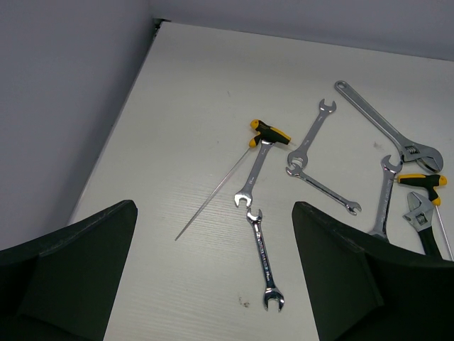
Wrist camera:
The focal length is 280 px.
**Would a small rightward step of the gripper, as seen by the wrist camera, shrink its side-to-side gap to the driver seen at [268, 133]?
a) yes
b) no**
a

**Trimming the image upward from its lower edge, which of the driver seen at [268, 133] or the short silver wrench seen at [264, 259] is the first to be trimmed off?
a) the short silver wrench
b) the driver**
a

